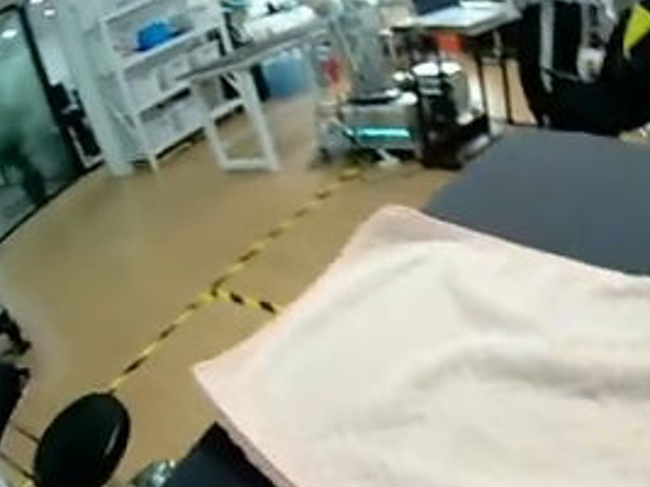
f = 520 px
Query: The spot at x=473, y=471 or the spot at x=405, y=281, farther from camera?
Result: spot at x=405, y=281
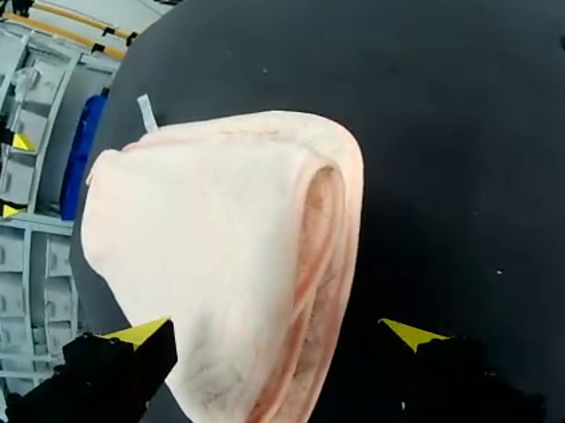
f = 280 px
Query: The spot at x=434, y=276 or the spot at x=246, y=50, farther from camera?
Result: spot at x=246, y=50
